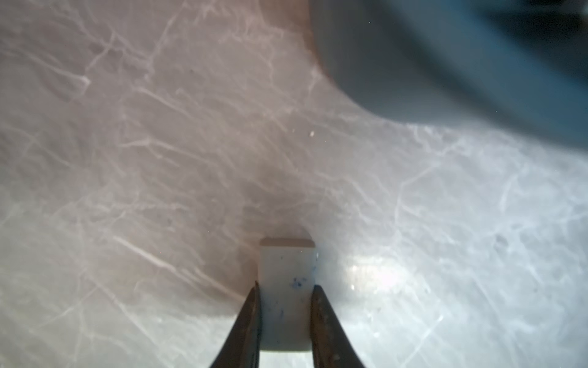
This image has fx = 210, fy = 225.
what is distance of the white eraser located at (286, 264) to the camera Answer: I'd estimate 86 mm.
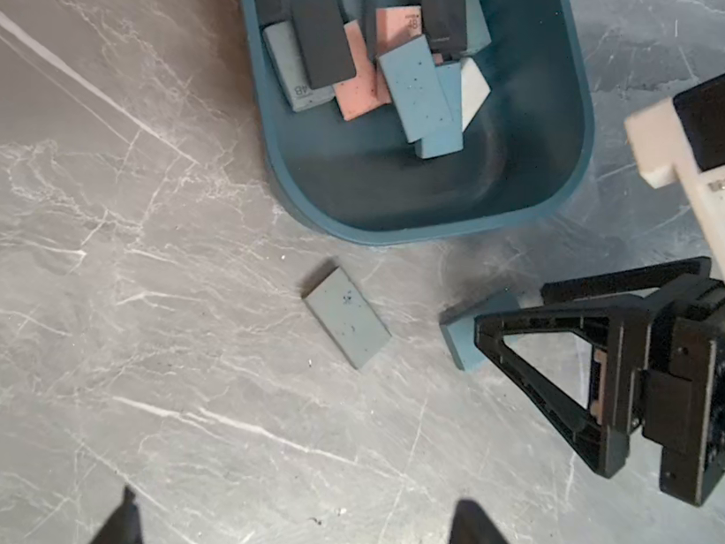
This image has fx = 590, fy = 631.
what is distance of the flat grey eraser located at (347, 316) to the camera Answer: I'd estimate 309 mm.
